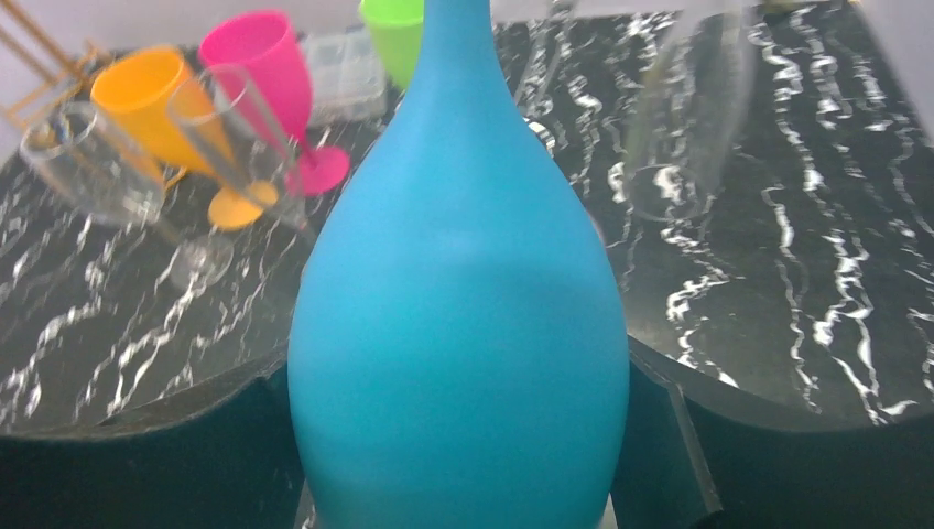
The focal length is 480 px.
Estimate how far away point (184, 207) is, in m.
0.55
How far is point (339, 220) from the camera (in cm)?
8.8
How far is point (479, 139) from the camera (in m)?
0.08
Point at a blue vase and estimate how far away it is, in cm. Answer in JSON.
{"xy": [457, 332], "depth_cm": 7.7}
